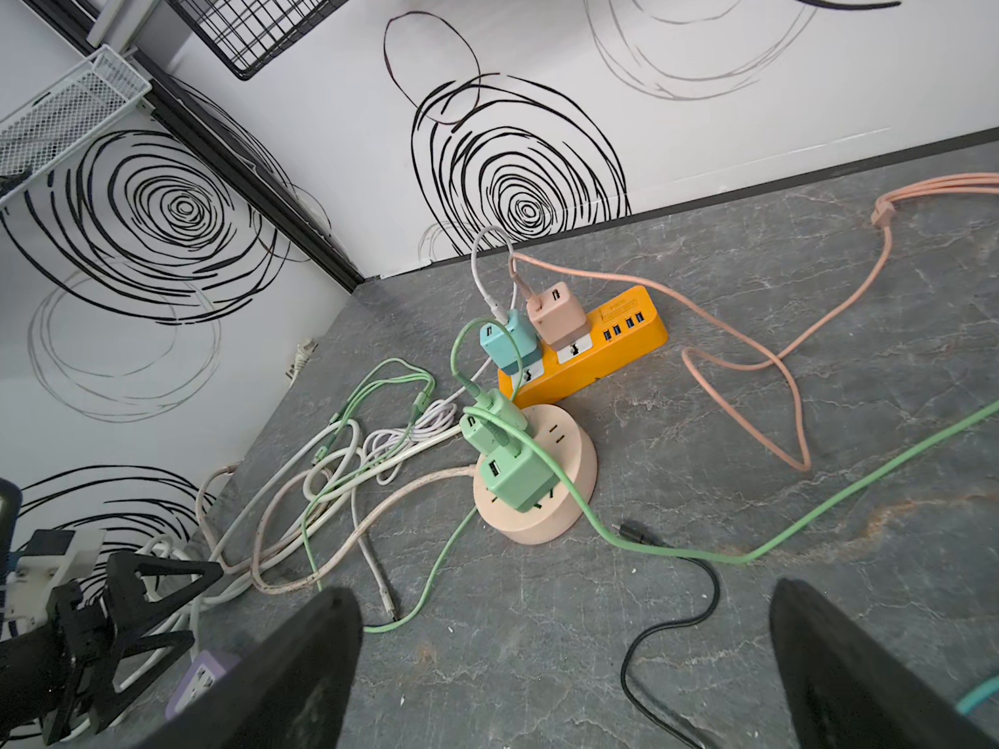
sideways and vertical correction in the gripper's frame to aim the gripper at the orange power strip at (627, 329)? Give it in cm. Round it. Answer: Shift 6 centimetres right and 7 centimetres down.
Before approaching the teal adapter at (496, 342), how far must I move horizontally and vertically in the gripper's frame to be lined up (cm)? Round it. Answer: It's 5 centimetres left and 8 centimetres down.
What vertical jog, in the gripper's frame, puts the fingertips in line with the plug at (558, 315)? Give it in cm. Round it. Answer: It's 5 centimetres down.
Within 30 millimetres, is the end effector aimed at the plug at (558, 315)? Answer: no
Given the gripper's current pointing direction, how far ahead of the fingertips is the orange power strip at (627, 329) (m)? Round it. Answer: I'd say 0.28 metres.
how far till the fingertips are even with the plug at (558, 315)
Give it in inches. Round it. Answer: 11 inches or so.
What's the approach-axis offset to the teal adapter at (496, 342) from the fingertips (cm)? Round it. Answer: About 29 centimetres.
